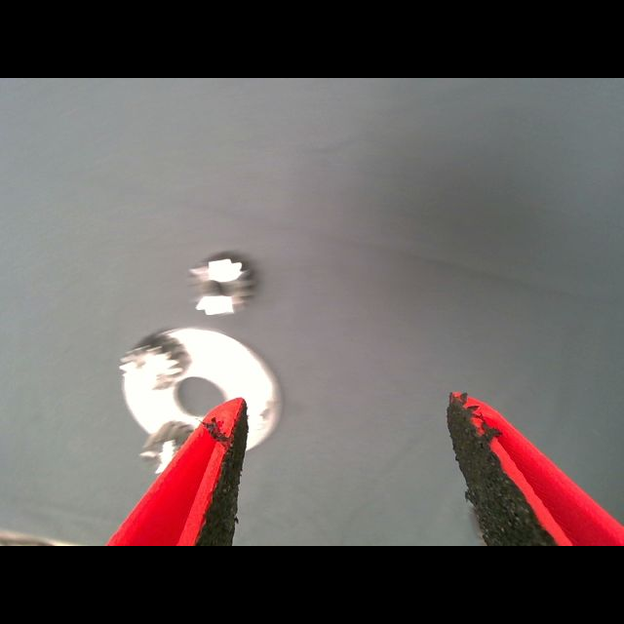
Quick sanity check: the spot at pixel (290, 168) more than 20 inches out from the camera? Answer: no
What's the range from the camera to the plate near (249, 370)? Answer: roughly 12.7 inches
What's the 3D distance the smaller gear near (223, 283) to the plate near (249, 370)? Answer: roughly 3.2 inches
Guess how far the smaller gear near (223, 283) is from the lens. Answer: roughly 11.5 inches
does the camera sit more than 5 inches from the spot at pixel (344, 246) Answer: yes
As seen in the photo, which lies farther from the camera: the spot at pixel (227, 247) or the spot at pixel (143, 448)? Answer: the spot at pixel (143, 448)
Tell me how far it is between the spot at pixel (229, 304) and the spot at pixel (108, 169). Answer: roughly 5.0 inches
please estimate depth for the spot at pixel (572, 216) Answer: roughly 10.3 inches
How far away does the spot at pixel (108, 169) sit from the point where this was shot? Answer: roughly 10.3 inches
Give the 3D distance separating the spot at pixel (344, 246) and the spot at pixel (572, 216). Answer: roughly 6.4 inches
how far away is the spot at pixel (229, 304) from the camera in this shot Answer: roughly 11.8 inches
